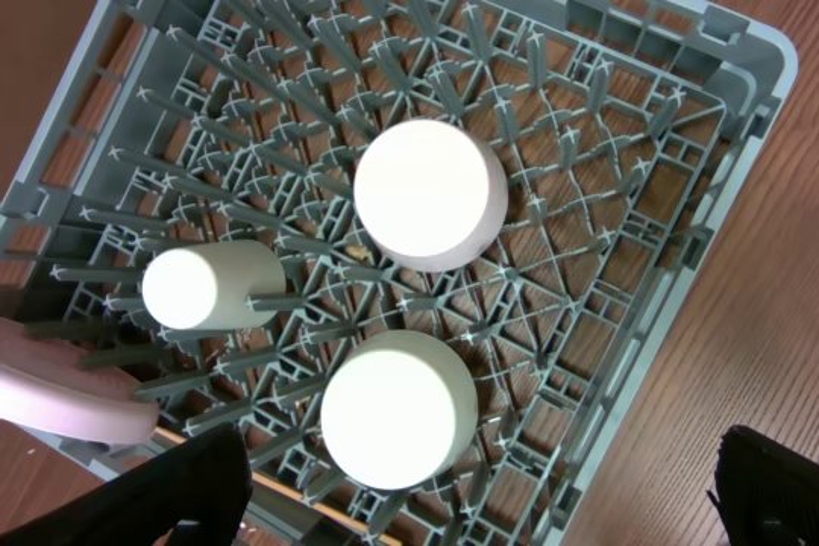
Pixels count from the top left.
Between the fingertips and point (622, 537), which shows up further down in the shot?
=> In the shot, point (622, 537) appears further down.
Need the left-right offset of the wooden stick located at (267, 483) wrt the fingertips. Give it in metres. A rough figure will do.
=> Approximately 0.18 m left.
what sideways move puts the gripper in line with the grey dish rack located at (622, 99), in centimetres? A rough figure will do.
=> Just about 12 cm right.
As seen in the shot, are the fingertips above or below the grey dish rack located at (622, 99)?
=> The fingertips appear below the grey dish rack located at (622, 99) in the shot.
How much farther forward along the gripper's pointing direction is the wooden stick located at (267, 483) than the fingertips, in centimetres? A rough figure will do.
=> That'd be 23 cm.
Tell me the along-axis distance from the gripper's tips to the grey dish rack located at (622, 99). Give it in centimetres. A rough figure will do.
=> 37 cm forward.
